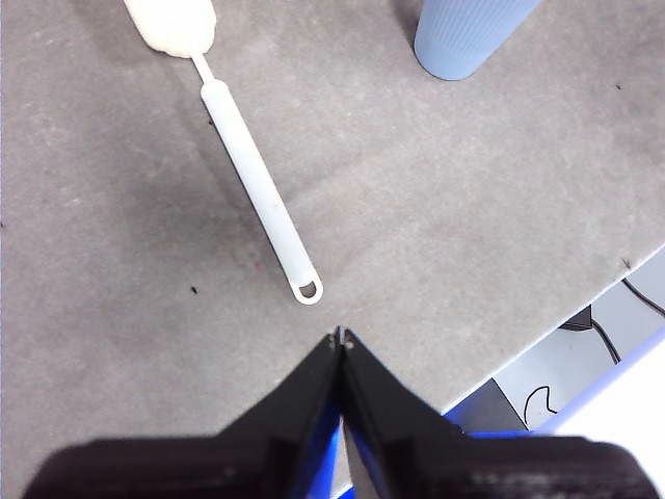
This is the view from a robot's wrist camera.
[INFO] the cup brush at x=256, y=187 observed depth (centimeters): 31.8
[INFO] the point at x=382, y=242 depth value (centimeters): 33.6
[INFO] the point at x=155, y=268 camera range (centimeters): 30.3
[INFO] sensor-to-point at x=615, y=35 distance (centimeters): 43.3
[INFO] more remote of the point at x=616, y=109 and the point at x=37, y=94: point at x=616, y=109
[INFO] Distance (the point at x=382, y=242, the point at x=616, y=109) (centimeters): 24.8
